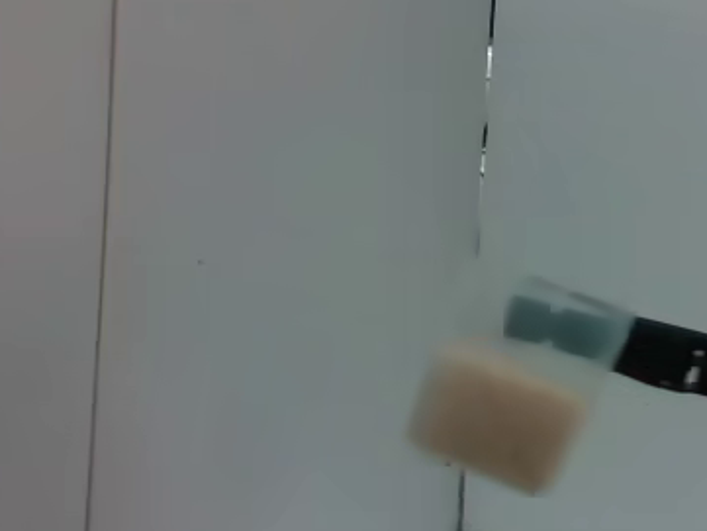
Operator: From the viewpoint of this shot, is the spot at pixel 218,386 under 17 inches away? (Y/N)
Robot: N
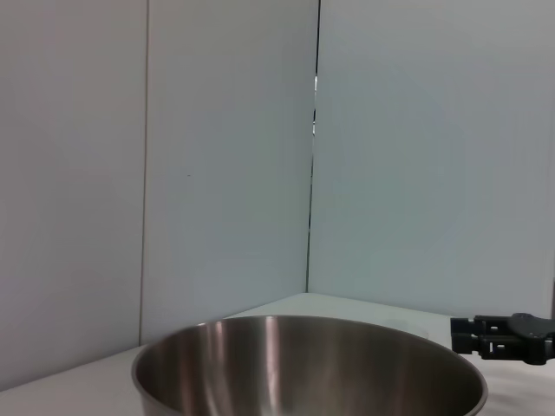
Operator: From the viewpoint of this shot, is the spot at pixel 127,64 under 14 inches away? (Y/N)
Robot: N
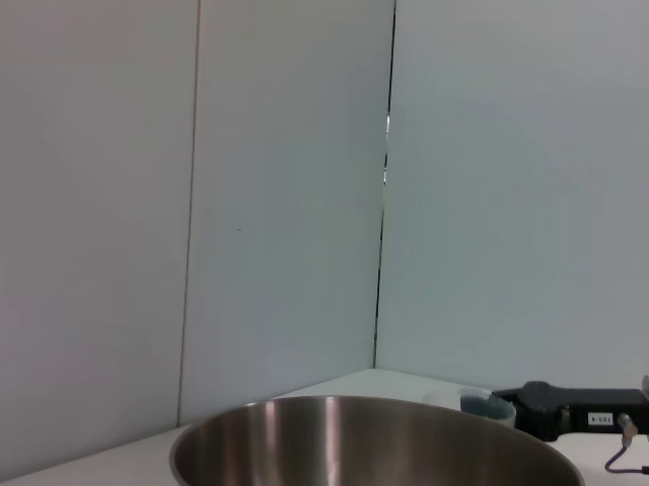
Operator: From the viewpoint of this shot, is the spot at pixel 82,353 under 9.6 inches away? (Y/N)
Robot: N
